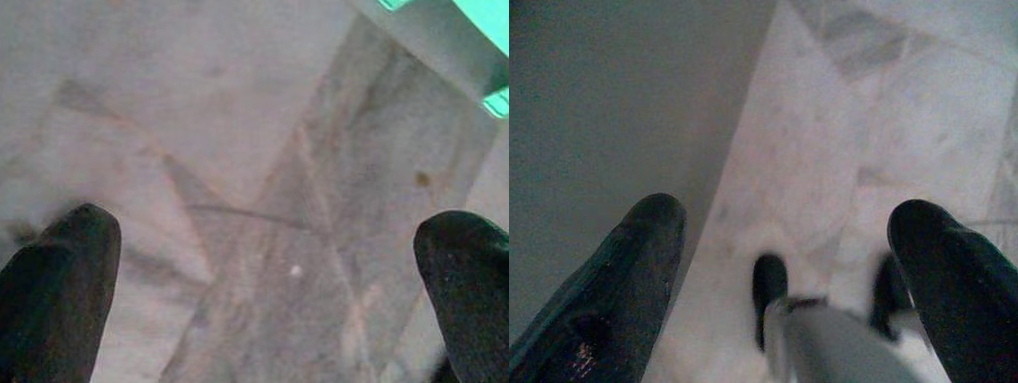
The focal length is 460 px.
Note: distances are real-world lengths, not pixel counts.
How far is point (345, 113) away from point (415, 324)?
1.151ft

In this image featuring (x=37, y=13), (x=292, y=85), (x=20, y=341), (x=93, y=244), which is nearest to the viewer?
(x=20, y=341)

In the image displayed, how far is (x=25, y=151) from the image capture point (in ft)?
1.93

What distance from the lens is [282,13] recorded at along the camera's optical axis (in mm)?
687

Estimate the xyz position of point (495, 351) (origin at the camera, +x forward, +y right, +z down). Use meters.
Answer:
(0.074, 0.038, 0.025)

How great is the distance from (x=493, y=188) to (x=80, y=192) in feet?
2.16

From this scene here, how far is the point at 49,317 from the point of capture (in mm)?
62

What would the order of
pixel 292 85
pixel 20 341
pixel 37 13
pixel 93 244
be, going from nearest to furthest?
pixel 20 341 → pixel 93 244 → pixel 37 13 → pixel 292 85

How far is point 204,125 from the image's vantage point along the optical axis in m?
0.65

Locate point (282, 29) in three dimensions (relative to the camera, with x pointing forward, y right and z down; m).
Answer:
(0.687, 0.041, -0.239)

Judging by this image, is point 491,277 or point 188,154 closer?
point 491,277

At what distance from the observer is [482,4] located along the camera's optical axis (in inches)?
24.28

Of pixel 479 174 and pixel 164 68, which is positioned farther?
pixel 479 174

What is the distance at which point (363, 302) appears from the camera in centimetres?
71.7

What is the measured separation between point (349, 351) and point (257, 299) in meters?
0.17

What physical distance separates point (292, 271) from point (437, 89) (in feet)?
1.24

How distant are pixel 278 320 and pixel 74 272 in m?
0.64

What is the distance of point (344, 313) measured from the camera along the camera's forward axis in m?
0.71

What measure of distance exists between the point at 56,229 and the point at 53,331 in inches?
0.91

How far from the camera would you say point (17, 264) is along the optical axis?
0.224ft

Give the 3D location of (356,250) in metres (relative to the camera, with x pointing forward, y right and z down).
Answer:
(0.714, 0.157, 0.090)

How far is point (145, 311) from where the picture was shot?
2.059 feet

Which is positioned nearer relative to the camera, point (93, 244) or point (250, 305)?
point (93, 244)
